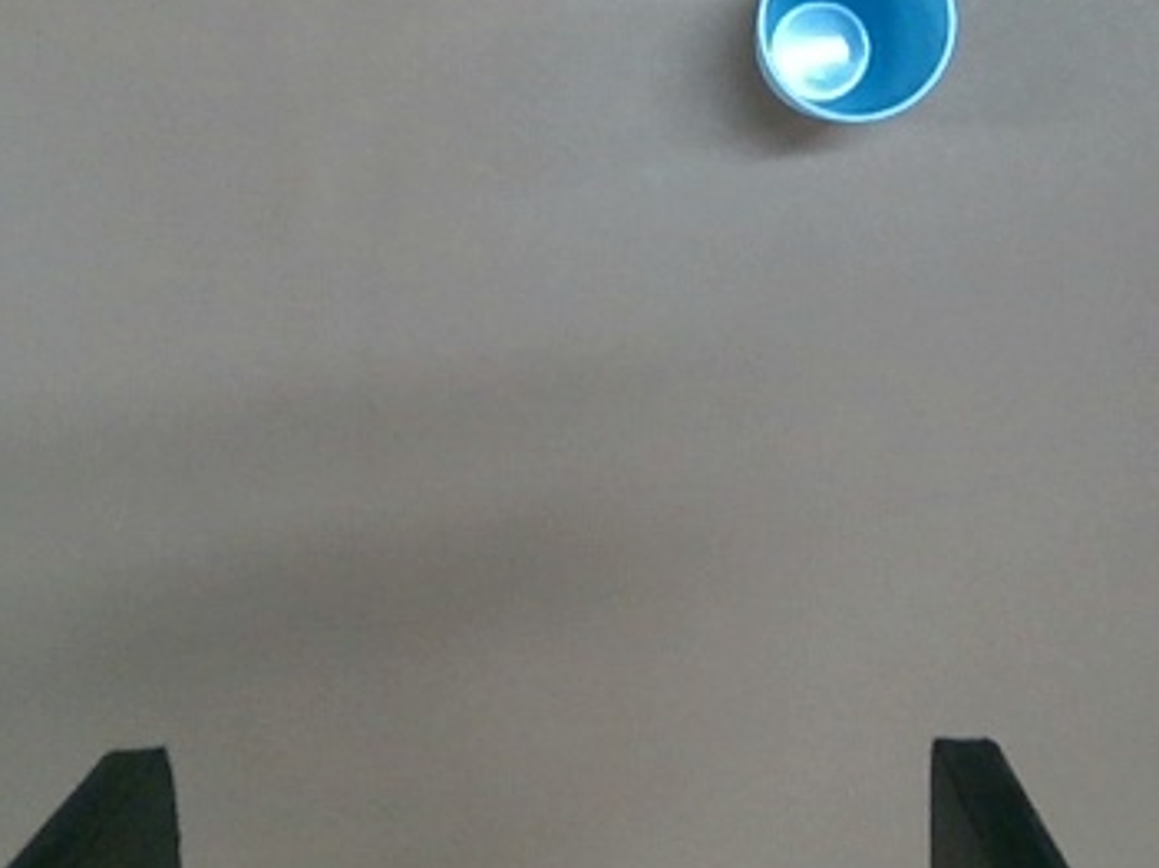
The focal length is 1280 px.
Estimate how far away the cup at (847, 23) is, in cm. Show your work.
Physical size: about 9.0 cm
Opposite edges: (757, 23), (955, 23)
Apparent size = 955 - 757 = 198 px
Depth = focal length * physical size / apparent size = 1280 * 9.0 / 198 = 58.2 cm
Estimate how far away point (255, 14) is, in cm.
61.3
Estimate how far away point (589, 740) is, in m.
0.645
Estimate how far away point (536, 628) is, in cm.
64.0
